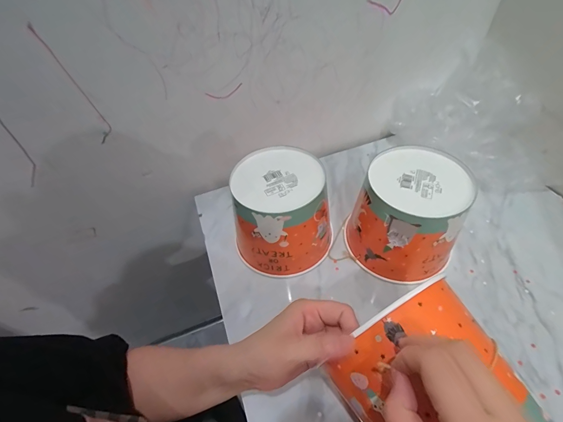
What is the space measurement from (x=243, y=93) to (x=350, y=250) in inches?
11.98

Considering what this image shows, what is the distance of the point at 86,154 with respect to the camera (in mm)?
468

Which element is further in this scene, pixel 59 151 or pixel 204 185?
pixel 204 185

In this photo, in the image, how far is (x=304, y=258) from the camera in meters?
0.433

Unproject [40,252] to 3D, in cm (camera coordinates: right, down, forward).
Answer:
(-47.0, 8.1, 57.2)

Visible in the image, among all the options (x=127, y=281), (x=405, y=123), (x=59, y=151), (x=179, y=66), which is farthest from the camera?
(x=127, y=281)

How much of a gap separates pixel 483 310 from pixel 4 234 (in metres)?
0.786

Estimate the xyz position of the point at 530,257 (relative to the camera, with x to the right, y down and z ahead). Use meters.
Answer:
(0.373, 0.070, 0.442)

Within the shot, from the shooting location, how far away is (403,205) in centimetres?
35.7

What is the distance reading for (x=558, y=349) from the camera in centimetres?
35.9

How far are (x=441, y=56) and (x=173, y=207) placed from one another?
0.586m

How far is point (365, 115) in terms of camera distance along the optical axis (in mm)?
588

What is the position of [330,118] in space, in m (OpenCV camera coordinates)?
(0.094, -0.179, 0.567)

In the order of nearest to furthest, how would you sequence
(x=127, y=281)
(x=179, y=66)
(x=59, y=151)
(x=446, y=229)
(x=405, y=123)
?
(x=446, y=229)
(x=179, y=66)
(x=59, y=151)
(x=405, y=123)
(x=127, y=281)

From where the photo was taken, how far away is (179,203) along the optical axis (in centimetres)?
59.9

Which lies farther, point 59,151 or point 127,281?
point 127,281

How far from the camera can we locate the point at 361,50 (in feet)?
1.608

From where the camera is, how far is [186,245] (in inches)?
28.58

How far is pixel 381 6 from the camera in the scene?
1.479 ft

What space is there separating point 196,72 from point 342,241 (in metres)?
0.338

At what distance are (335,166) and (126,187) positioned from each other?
40.2 centimetres

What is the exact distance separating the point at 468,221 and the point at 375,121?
26.1 centimetres

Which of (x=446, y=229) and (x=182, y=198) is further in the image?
(x=182, y=198)
